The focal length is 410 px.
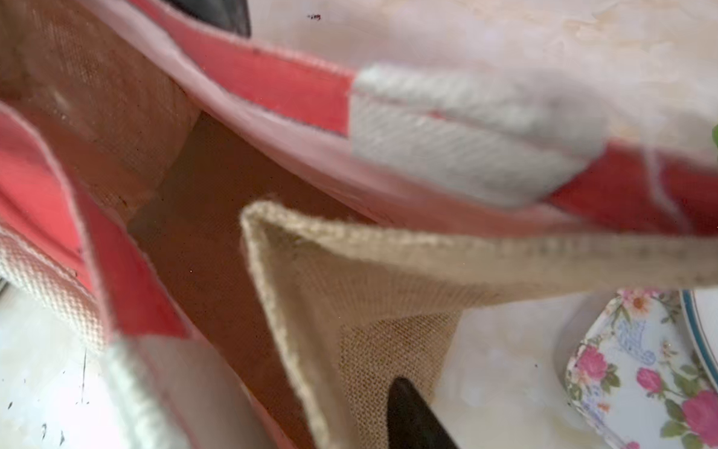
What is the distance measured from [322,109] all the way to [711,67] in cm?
39.5

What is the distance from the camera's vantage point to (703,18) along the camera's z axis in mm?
359

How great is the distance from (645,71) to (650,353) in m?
0.20

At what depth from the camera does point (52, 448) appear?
0.26 m

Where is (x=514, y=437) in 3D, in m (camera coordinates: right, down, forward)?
(0.088, 0.115, 0.273)

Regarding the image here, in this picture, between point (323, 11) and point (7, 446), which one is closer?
point (7, 446)

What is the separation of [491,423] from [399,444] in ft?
0.68

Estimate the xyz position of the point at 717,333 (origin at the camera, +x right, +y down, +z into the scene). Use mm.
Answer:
(203, 56, 279)

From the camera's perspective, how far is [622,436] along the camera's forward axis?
0.27m

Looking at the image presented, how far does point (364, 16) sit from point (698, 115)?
0.26 m

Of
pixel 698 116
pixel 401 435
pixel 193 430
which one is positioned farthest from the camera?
pixel 698 116

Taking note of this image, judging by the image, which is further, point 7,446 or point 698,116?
point 698,116

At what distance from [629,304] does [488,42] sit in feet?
0.67

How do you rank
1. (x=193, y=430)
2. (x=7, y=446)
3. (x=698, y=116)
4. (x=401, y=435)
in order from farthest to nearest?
(x=698, y=116) > (x=7, y=446) > (x=401, y=435) > (x=193, y=430)

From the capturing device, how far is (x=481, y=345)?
0.28m

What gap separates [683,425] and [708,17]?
0.955 feet

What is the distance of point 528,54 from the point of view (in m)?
0.34

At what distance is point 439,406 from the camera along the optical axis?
27.4 cm

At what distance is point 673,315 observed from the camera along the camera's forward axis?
0.947ft

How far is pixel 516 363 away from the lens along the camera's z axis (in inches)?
11.15

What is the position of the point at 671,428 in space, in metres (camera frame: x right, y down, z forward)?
(0.172, 0.104, 0.274)

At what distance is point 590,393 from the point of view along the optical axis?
0.908 ft
